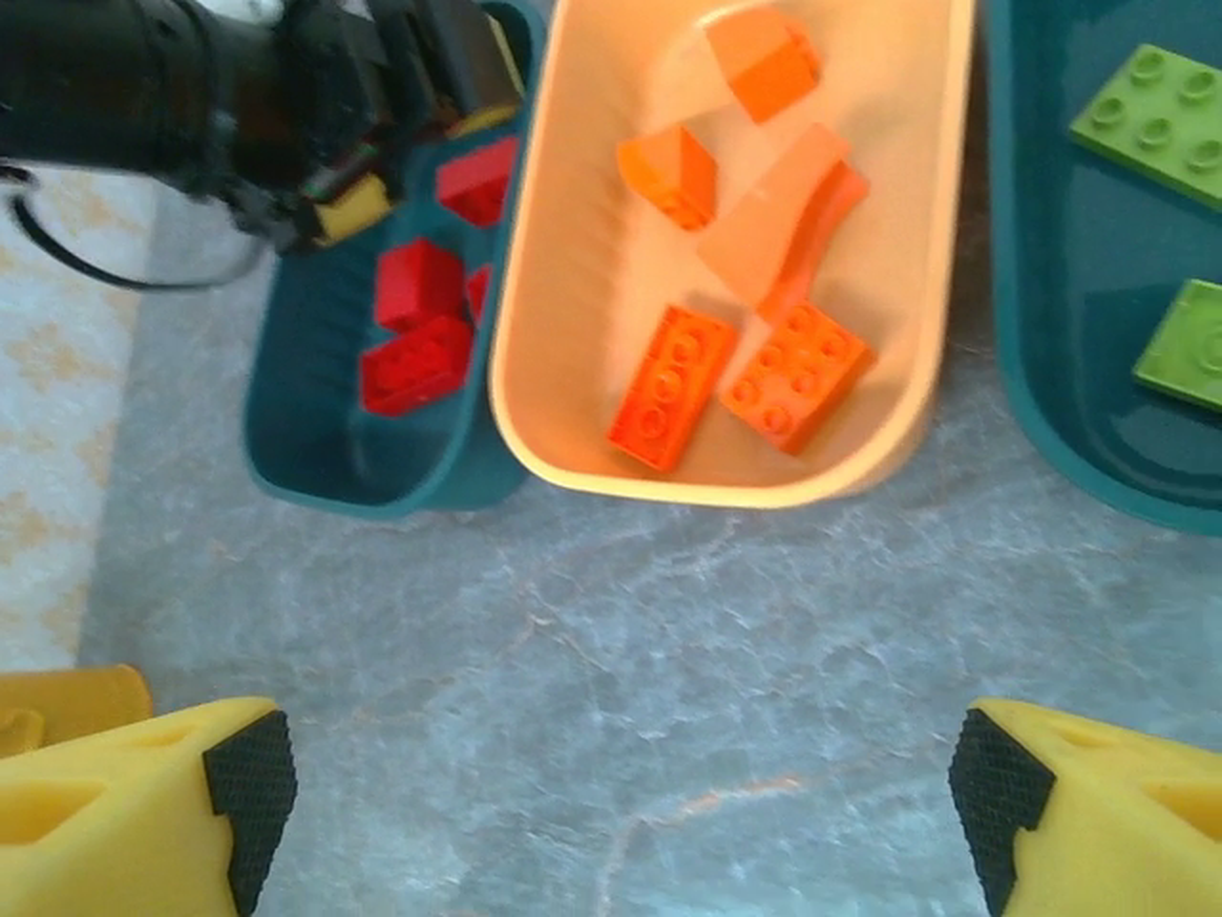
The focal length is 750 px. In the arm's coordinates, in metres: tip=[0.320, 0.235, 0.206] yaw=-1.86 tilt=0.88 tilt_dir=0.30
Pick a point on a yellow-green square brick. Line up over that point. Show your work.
Yellow-green square brick: at (1180, 362)
Going straight down, the gripper lands at: (935, 672)
Gap right in the image ≈ 0.079 m
Gap up in the image ≈ 0.089 m
Image right, in the arm's axes = (cos(yaw), sin(yaw)) = (cos(-1.86), sin(-1.86)) = (-0.285, -0.958)
Image up, in the arm's axes = (-sin(yaw), cos(yaw)) = (0.958, -0.285)
Move = gap right * image right + gap up * image up = 0.079 * (-0.285, -0.958) + 0.089 * (0.958, -0.285) = (0.063, -0.101) m
Target = tip + move = (0.320, 0.235) + (0.063, -0.101) = (0.383, 0.134) m
Length of the move = sqrt(0.063^2 + (-0.101)^2) = 0.119 m
Lined up to begin with (within 0.02 m)? 0.119 >= 0.02, so no
